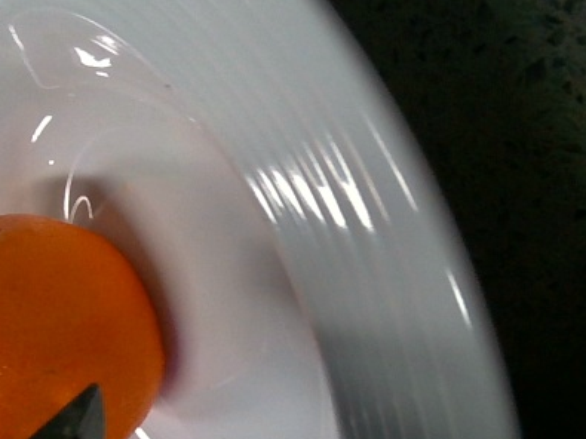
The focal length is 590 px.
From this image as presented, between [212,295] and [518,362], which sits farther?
[212,295]

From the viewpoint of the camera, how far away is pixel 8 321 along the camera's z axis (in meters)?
0.12

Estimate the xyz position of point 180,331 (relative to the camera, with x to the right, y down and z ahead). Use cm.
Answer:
(-2.9, 2.9, 14.9)

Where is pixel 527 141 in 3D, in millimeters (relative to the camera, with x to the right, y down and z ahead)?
(32, -11, 86)

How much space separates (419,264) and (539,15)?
0.04 meters

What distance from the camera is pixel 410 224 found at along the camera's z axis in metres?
0.07

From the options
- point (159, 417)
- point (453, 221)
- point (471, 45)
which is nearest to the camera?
point (453, 221)

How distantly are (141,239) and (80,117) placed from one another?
0.113 ft

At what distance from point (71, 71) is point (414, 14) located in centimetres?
8.4

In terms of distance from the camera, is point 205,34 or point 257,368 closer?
point 205,34

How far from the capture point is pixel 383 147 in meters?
0.06

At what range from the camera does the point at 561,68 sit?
0.08m

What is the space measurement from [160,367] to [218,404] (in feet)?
0.06

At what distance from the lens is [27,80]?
14.7 cm

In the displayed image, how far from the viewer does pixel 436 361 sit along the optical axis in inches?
2.67

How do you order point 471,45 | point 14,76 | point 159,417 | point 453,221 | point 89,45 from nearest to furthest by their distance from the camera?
point 453,221
point 471,45
point 89,45
point 14,76
point 159,417

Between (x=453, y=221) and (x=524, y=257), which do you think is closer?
(x=453, y=221)

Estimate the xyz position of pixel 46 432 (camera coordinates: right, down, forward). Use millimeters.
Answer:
(-35, 31, 80)

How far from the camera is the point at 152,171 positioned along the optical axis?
13.6 cm

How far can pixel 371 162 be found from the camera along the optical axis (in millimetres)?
66

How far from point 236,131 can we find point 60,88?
0.284 ft

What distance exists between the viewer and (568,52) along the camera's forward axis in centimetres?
7.9
